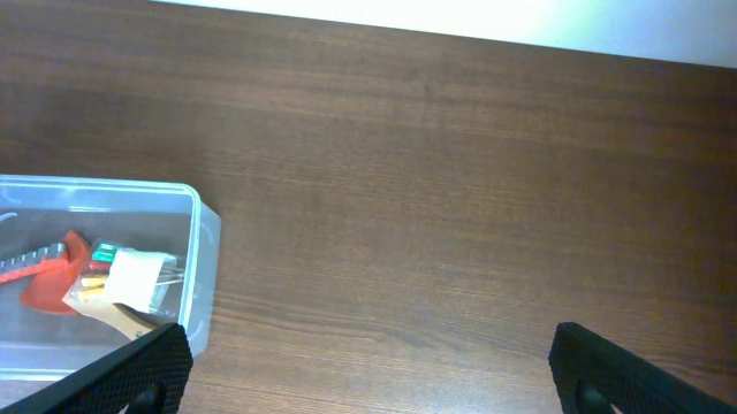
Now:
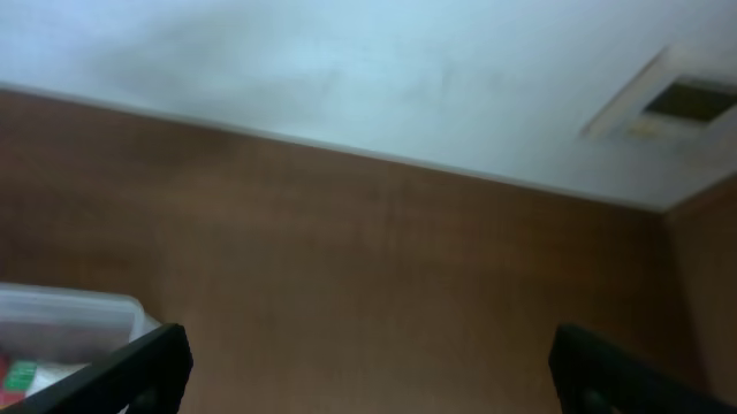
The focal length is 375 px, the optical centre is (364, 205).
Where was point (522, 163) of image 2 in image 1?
[576, 24]
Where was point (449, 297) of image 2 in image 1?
[492, 172]
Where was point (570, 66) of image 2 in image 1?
out of view
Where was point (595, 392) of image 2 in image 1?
on the gripper
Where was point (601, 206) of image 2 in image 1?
[665, 70]
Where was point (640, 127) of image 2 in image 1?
out of view
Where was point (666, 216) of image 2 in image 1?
out of view
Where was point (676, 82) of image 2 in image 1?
out of view
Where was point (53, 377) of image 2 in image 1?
[135, 252]
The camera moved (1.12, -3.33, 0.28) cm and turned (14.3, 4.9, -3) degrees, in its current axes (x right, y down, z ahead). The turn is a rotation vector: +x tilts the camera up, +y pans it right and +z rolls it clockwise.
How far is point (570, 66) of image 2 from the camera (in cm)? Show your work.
In image 1: out of view, so can't triangulate
Estimated depth ≈ 40.3 cm
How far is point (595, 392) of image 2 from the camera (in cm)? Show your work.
In image 1: it moves with the camera, so can't triangulate
Estimated depth ≈ 7.7 cm
